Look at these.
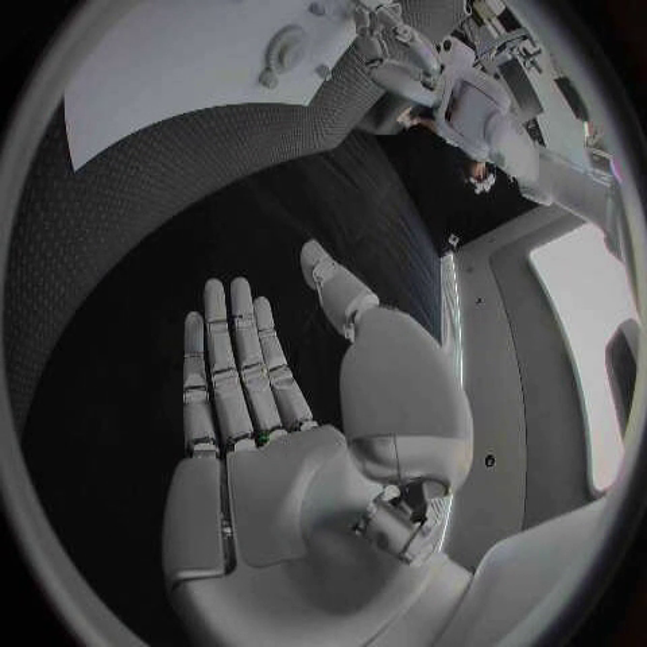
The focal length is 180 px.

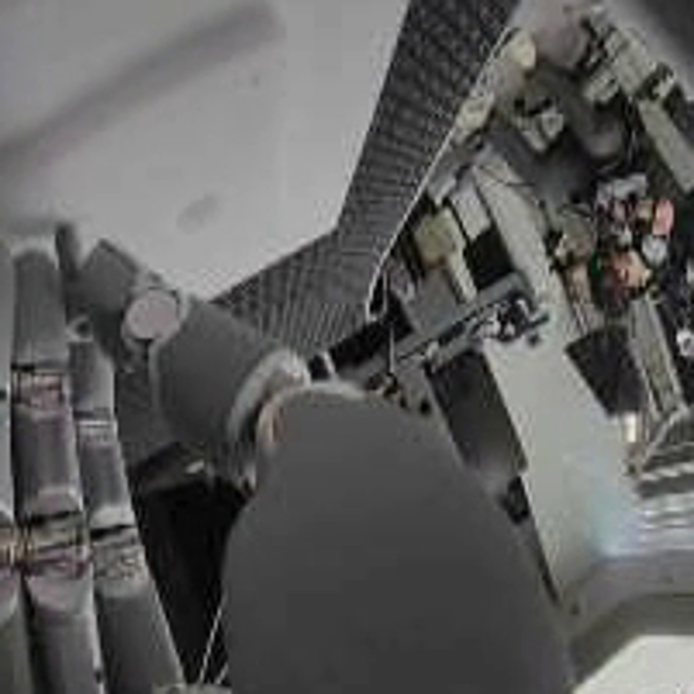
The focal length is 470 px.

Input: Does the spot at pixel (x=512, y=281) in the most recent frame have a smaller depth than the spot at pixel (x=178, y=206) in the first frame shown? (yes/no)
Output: No
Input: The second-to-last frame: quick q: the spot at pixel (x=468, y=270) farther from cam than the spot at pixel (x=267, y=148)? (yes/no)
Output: Yes
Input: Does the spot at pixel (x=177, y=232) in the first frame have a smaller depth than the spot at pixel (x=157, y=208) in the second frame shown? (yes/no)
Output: No
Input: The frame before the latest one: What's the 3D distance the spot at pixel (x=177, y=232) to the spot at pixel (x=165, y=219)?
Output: 0.028 meters
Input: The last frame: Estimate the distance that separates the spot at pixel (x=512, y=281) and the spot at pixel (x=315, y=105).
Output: 1.332 meters
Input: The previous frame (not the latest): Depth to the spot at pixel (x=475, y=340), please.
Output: 1.638 meters
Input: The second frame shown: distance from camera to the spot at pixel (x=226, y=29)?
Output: 0.106 meters
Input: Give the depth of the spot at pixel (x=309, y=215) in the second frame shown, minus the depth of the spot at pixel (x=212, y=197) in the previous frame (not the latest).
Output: -0.041 meters
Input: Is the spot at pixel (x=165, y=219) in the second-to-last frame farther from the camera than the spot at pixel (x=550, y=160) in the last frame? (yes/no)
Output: No
